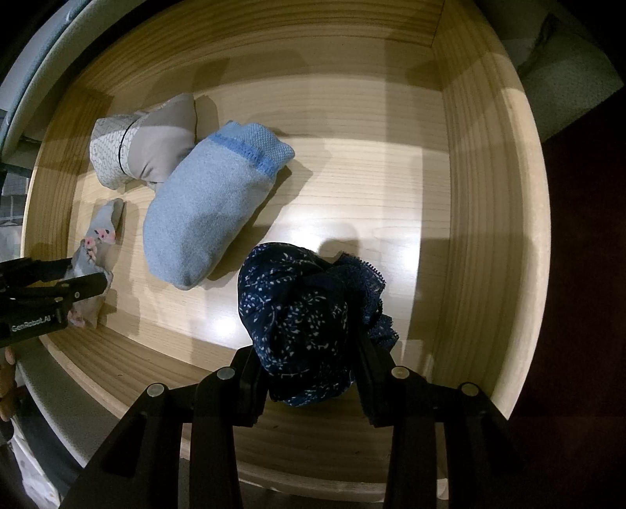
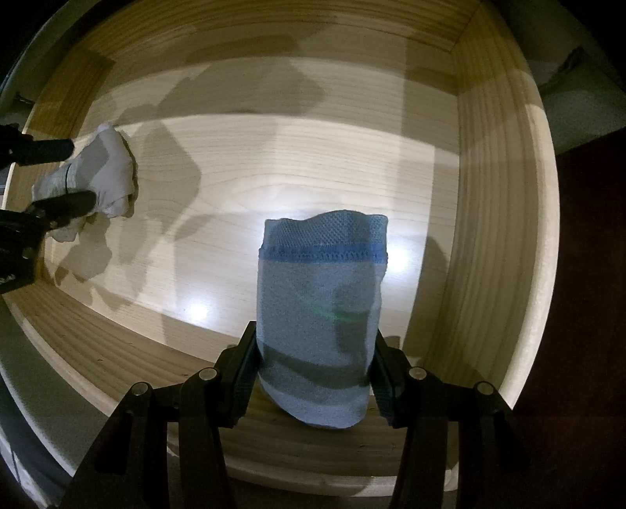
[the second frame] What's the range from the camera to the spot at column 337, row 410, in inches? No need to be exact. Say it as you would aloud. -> Three inches.
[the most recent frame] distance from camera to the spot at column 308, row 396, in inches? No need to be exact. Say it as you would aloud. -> Three inches.
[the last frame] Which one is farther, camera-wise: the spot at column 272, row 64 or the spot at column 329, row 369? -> The spot at column 272, row 64.
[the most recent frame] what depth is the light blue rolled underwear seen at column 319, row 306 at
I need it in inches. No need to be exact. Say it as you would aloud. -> Three inches.
